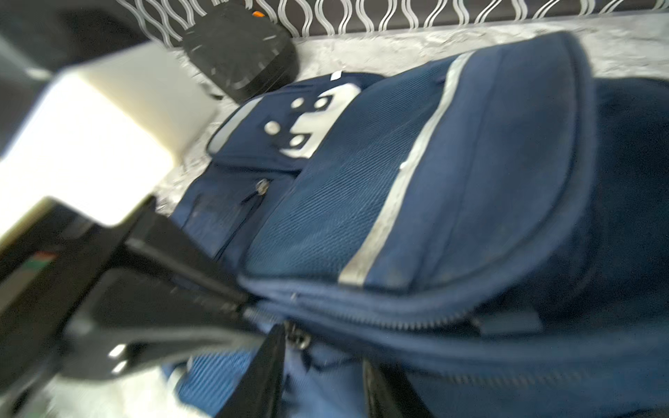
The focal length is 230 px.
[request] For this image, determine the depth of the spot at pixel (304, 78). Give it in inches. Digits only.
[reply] 17.2
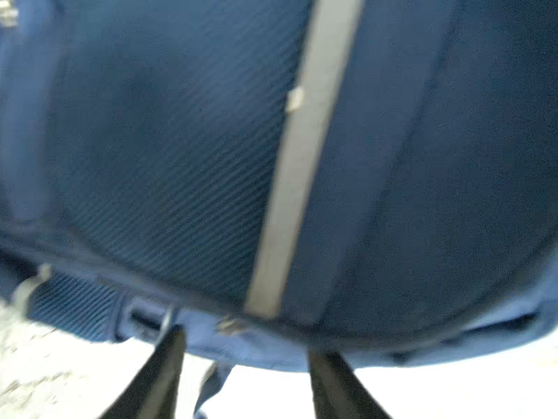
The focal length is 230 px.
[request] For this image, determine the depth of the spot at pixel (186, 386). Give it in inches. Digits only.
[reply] 7.9
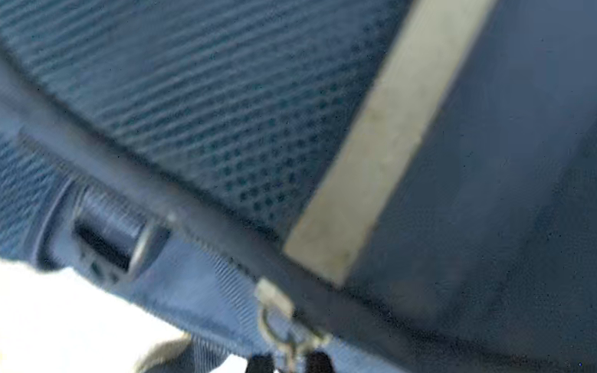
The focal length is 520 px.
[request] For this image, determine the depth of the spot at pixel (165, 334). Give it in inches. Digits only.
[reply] 9.7
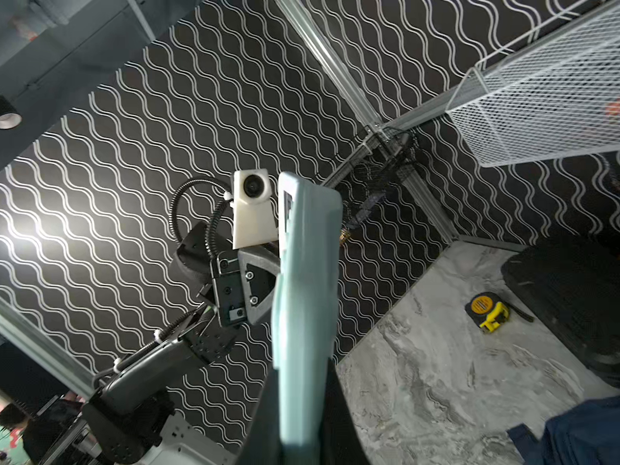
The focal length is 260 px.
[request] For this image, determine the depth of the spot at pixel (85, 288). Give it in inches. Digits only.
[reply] 26.1
